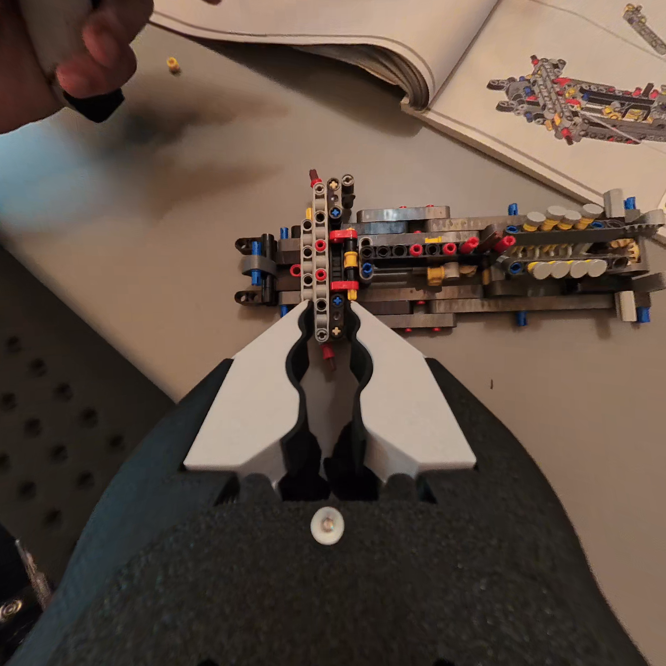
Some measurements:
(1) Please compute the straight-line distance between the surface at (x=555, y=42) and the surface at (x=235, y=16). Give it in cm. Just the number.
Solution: 22.1
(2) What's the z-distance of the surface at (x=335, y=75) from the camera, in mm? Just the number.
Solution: 195
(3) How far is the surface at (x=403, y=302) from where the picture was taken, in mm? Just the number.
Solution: 161
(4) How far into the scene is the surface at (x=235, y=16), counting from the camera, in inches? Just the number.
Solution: 8.0
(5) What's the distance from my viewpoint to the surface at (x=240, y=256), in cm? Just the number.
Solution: 18.1
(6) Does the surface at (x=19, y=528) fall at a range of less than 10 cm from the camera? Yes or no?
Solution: No.
